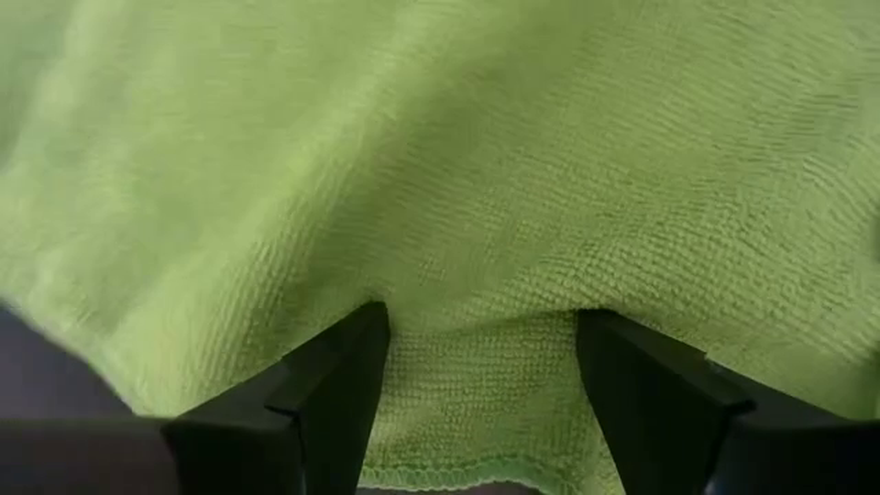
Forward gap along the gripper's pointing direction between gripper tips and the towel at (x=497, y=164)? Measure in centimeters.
roughly 0.6 cm

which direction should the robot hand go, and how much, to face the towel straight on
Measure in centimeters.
0.2 cm to the right, 3.9 cm up

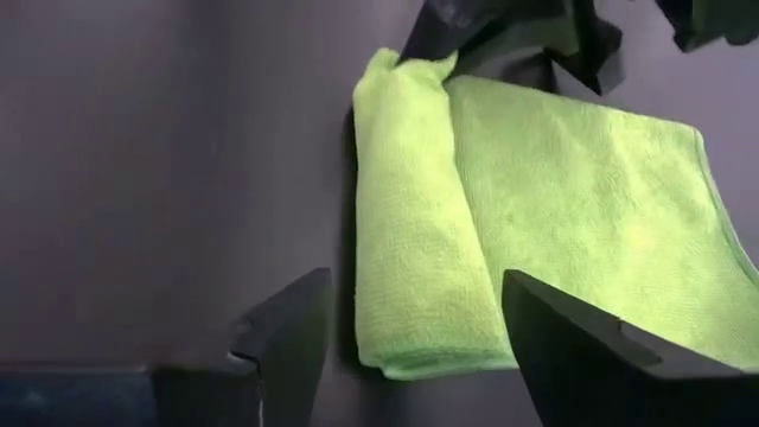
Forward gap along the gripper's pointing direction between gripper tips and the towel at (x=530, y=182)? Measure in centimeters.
roughly 9.7 cm

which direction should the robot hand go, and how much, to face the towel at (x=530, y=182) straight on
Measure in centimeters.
6.7 cm to the right, 0.2 cm up

